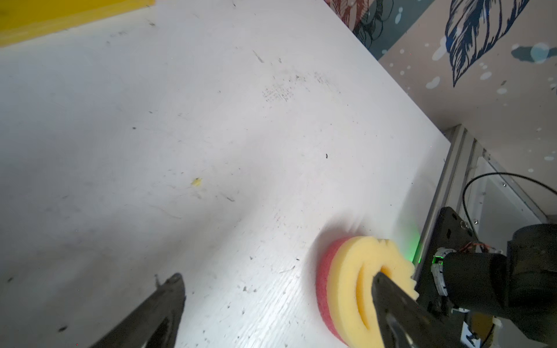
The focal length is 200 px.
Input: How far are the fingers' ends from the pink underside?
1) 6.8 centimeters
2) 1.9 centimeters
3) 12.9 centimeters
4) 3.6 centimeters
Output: 3
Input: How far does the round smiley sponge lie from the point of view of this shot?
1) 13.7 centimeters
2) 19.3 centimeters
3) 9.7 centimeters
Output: 2
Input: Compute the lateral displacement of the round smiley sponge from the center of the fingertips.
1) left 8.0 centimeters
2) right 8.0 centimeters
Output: 2
